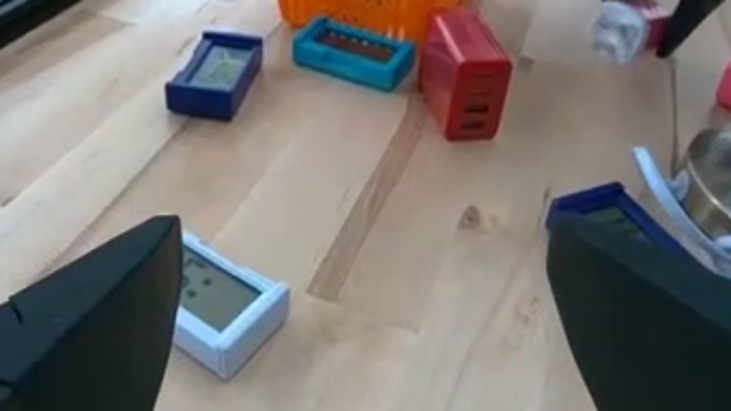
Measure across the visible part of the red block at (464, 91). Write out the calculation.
Real size ≈ 6.8 cm
Endpoints: (464, 7), (464, 140)
Size in pixels = 140 − 7 = 133 px
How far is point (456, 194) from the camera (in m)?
0.31
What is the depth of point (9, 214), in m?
0.29
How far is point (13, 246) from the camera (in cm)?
27.3
